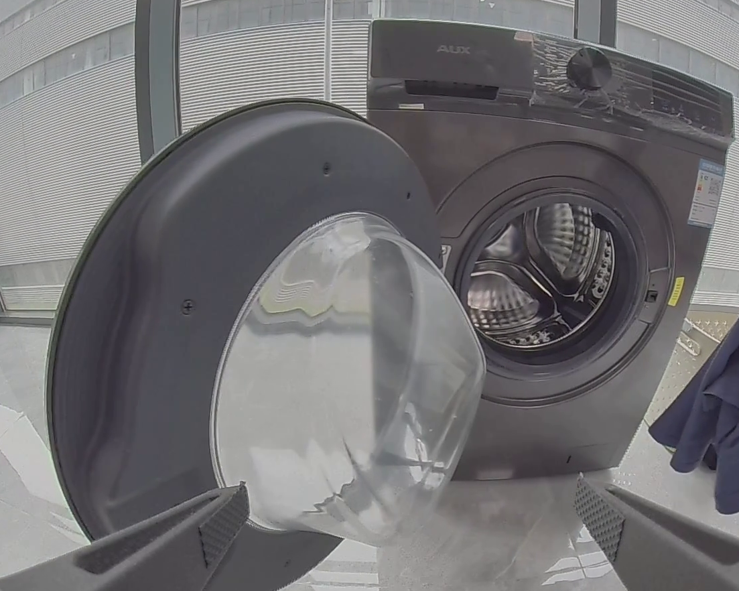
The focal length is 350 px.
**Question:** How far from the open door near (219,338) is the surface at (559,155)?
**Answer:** 0.479m

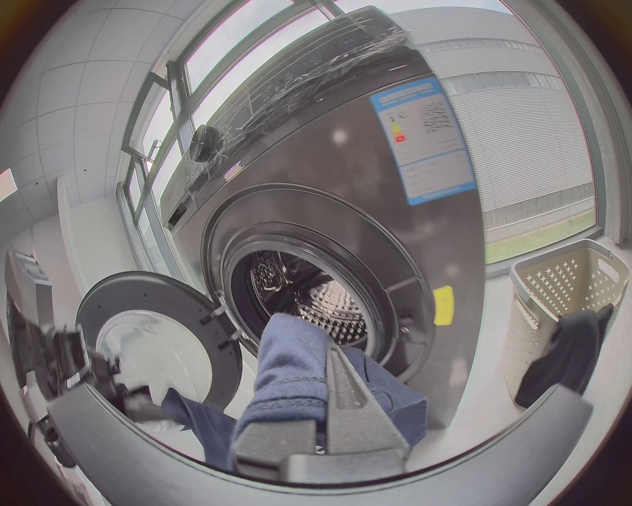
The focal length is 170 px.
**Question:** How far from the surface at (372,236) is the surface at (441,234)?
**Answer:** 0.070m

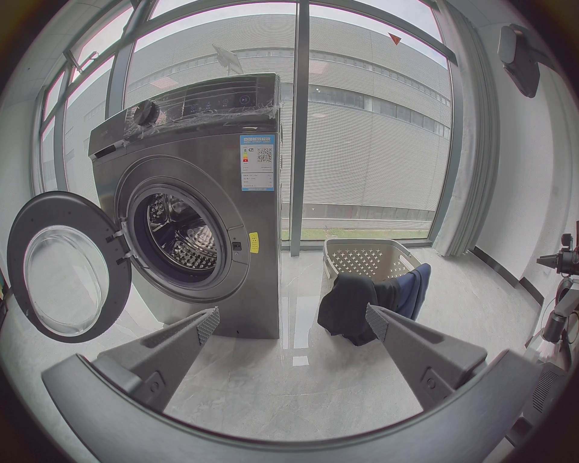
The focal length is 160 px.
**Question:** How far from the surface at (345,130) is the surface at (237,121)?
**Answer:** 0.956m

